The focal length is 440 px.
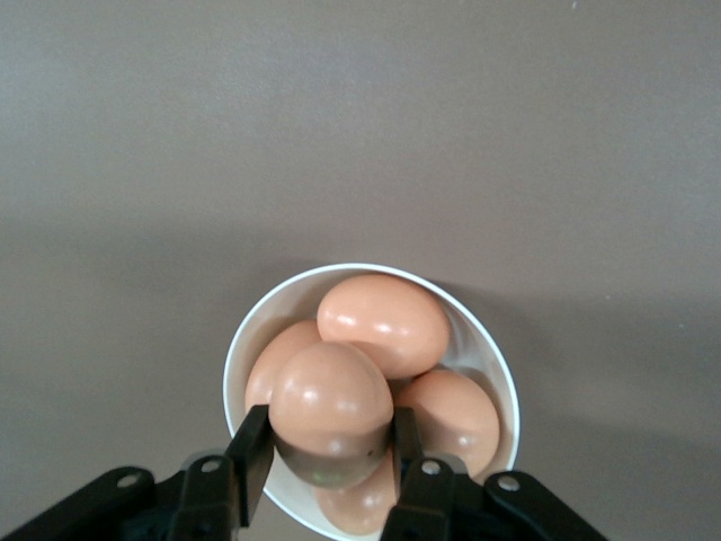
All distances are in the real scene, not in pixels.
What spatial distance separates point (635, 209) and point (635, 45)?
0.212 feet

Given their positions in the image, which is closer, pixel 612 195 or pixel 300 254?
pixel 612 195

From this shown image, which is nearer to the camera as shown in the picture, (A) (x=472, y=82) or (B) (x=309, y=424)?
(B) (x=309, y=424)

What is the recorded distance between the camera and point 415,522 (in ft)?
0.291

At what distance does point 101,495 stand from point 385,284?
10.6 centimetres

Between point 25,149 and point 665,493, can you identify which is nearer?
point 665,493

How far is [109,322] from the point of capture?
9.85 inches

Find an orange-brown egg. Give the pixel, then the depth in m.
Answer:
(331, 404), 0.137 m

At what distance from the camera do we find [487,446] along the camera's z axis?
0.160m

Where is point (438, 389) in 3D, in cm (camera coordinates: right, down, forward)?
(2.8, 4.4, 16.3)

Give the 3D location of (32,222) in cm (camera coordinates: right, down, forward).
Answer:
(-19.3, -2.9, 25.2)

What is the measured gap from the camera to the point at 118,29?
8.70 inches

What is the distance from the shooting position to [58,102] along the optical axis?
0.236 meters

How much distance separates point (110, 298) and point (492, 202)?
0.701 ft

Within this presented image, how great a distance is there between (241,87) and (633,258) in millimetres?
195

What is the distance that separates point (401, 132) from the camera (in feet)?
0.648

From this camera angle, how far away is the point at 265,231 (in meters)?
0.220

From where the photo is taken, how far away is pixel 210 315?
234 millimetres
